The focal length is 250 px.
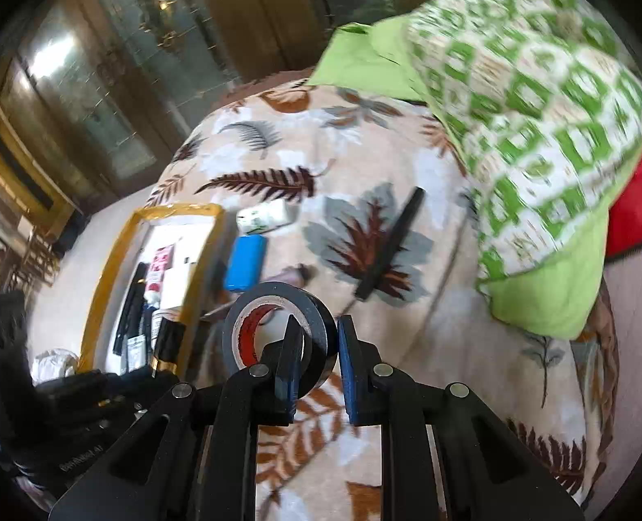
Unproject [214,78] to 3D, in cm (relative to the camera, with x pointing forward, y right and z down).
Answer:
(90.3, -51.4, -89.1)

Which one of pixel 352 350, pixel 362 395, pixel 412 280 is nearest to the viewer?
pixel 362 395

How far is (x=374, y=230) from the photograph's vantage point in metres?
0.26

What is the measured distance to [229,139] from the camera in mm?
450

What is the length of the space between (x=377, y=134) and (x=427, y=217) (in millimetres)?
153

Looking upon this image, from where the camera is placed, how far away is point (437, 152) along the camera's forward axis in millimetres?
279

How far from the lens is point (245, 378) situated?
0.07 metres

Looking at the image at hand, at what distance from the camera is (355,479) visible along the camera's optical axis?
0.14m

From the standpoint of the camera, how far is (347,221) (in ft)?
0.90

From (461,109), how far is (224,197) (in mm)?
333

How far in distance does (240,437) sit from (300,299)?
0.250 feet

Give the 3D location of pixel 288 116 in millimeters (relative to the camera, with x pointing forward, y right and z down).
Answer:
(433, -63, -282)

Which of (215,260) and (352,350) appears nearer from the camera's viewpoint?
(352,350)

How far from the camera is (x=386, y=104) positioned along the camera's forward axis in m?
0.34

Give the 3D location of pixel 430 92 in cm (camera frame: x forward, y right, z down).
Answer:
(24.0, 13.6, -21.0)

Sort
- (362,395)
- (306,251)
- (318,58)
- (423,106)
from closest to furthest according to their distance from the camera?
(362,395), (306,251), (423,106), (318,58)

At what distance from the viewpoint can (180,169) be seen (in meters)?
0.45

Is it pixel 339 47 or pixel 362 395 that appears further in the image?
pixel 339 47

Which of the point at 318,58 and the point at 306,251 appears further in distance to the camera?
the point at 318,58

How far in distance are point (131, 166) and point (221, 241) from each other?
176.1 cm

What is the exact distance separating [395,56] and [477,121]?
28.0cm

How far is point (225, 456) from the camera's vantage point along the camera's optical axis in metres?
0.04

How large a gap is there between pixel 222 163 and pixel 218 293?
9.98 inches
